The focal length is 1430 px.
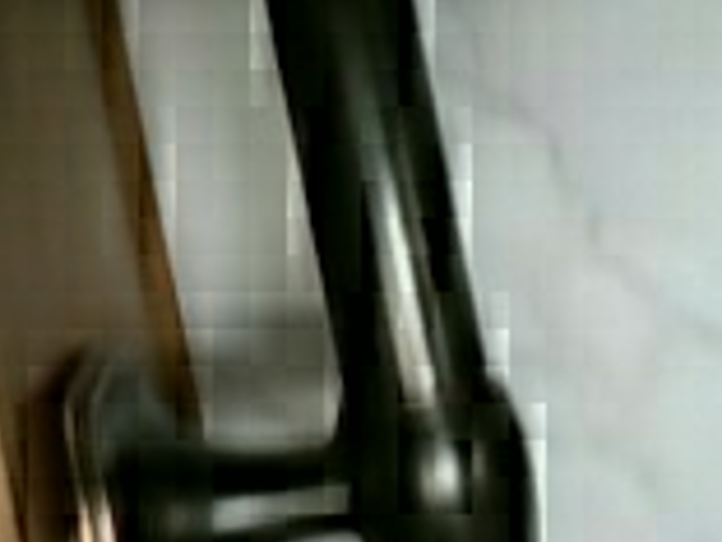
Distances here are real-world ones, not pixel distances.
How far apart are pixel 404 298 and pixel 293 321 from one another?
0.09 m

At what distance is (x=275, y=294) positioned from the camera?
289mm

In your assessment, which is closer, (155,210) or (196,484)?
(196,484)

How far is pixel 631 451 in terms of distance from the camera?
0.29 m

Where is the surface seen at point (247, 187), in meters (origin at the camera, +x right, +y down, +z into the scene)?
(-0.023, -0.017, 0.286)

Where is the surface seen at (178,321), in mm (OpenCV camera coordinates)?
(-36, 10, 284)

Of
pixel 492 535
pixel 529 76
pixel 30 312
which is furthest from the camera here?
pixel 529 76

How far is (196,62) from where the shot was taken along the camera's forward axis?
0.928ft

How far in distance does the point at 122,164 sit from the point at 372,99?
0.07 meters

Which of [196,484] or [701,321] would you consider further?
[701,321]

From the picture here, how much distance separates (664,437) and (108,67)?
129mm

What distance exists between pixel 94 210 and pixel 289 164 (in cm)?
6.1

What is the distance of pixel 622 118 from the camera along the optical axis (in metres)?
0.28

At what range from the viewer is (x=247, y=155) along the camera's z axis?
0.936 ft

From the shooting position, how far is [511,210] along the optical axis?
28.6 centimetres

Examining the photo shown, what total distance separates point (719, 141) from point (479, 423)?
103mm

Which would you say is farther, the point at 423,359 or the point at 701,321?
the point at 701,321

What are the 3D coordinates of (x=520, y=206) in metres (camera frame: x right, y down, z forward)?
(0.031, -0.013, 0.286)

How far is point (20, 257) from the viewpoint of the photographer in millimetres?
186

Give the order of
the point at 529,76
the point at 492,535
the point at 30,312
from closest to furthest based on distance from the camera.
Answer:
the point at 30,312, the point at 492,535, the point at 529,76

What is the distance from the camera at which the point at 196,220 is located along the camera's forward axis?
28.6 cm

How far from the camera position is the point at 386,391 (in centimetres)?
20.6

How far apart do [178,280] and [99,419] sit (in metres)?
0.09
